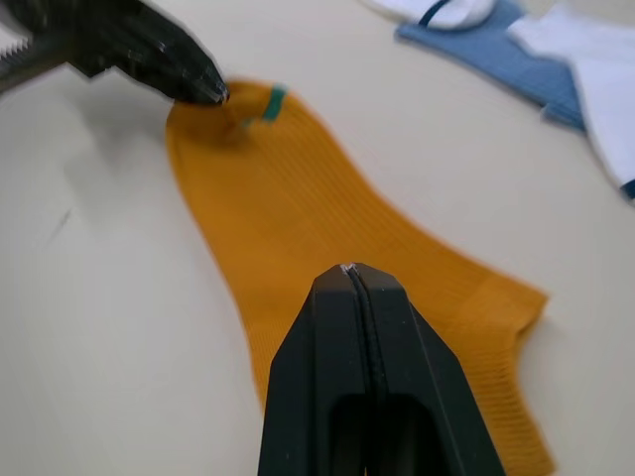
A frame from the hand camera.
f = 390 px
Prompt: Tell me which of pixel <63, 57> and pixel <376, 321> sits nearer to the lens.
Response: Going with pixel <376, 321>.

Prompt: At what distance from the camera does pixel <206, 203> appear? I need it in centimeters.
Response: Somewhere near 17.8 centimetres.

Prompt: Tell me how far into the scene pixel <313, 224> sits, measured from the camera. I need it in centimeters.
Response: Roughly 16.6 centimetres from the viewpoint.

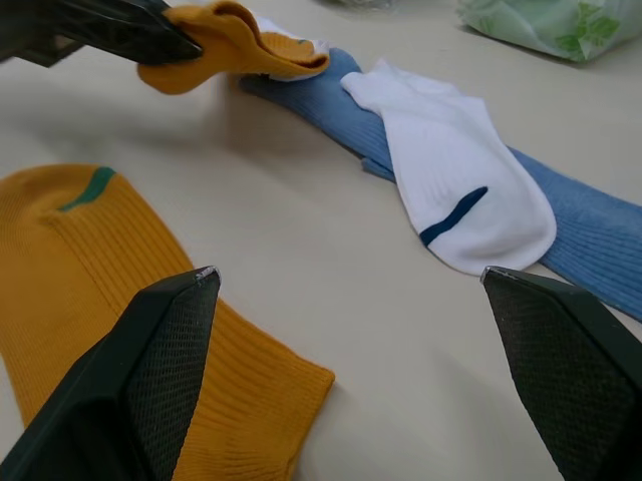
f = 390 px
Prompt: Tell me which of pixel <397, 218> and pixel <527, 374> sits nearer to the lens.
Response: Going with pixel <527, 374>.

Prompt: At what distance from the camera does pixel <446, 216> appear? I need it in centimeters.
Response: Somewhere near 20.1 centimetres.

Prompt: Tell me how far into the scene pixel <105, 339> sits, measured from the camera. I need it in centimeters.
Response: Roughly 6.5 centimetres from the viewpoint.

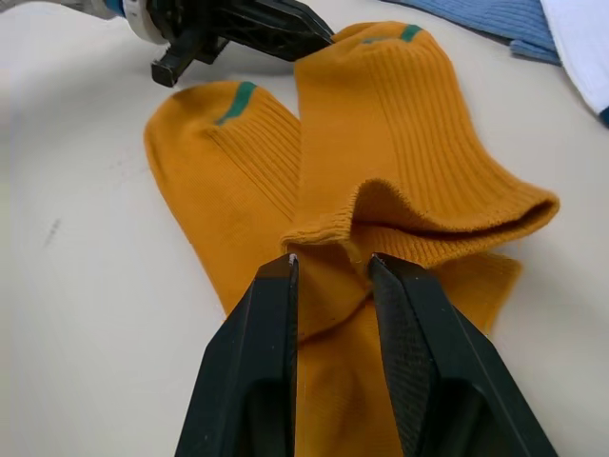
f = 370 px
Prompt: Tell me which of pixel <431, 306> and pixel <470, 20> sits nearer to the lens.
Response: Going with pixel <431, 306>.

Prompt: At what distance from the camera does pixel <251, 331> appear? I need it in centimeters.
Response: Somewhere near 6.6 centimetres.

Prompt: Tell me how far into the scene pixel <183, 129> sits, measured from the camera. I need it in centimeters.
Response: Roughly 20.7 centimetres from the viewpoint.

